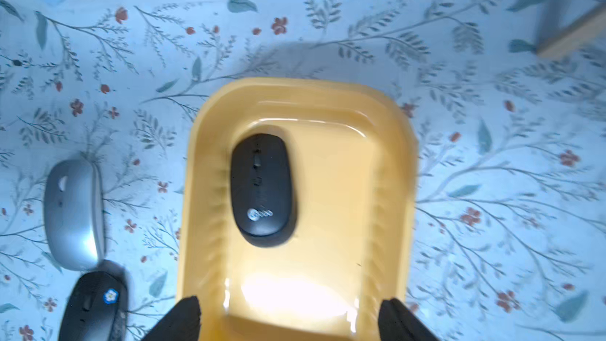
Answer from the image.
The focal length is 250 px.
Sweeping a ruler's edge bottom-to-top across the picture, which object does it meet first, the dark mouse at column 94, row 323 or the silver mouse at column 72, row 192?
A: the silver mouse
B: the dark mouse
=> B
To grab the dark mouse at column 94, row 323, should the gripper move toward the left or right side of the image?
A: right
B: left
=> B
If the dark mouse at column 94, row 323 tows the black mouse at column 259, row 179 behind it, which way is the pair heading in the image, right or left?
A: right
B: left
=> B
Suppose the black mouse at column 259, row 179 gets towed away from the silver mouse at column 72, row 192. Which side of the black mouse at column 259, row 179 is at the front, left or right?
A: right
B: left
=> A
